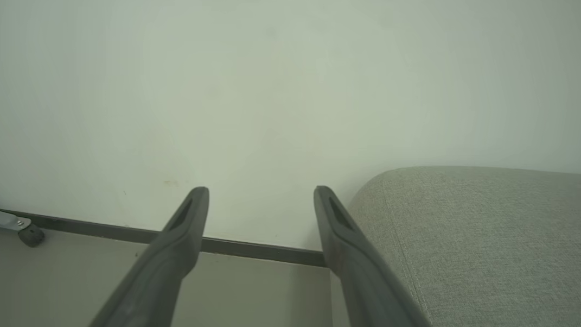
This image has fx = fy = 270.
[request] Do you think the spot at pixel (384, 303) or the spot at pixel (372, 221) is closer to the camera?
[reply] the spot at pixel (384, 303)
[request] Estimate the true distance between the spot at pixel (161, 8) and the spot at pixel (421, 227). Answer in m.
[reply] 0.448 metres
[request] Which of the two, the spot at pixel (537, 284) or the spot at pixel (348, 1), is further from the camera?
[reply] the spot at pixel (348, 1)
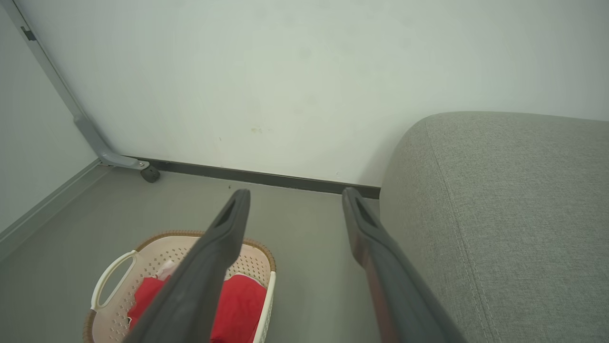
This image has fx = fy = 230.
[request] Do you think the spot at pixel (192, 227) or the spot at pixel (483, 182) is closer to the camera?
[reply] the spot at pixel (483, 182)
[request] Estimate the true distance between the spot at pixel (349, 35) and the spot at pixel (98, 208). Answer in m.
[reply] 0.898 metres
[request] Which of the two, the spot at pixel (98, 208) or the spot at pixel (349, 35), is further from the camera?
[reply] the spot at pixel (98, 208)
